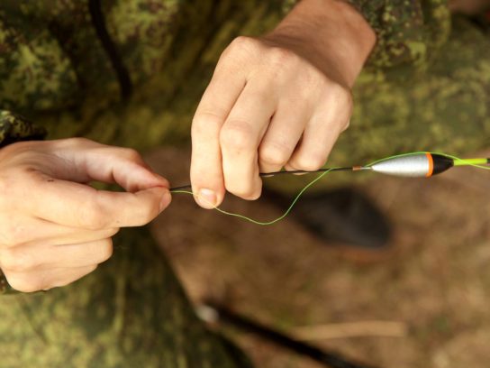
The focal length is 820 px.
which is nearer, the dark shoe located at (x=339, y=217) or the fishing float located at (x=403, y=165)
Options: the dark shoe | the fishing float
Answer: the fishing float
